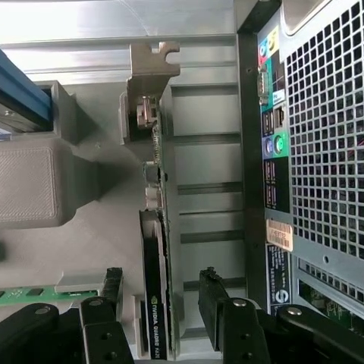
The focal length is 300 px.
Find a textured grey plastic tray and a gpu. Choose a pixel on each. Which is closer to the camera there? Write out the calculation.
Textured grey plastic tray: at (20, 182), depth ≈ 9.4 cm
Gpu: at (154, 235), depth ≈ 16.1 cm
Depths: 9.4 < 16.1
Answer: textured grey plastic tray
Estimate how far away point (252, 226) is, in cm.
22.9
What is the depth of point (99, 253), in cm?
23.7
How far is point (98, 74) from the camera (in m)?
0.238
